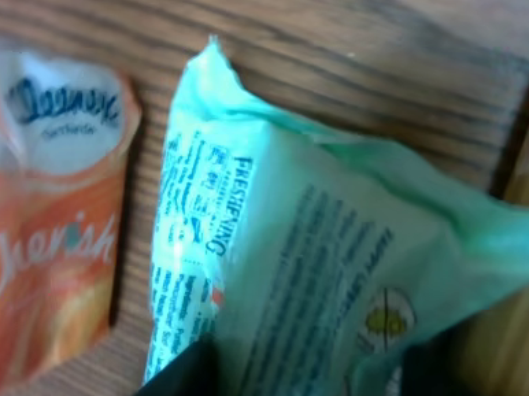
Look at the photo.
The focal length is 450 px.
How far would the fingers have to move in a straight line to touch the orange-and-white Kleenex tissue pack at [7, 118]?
I estimate 7.6 centimeters.
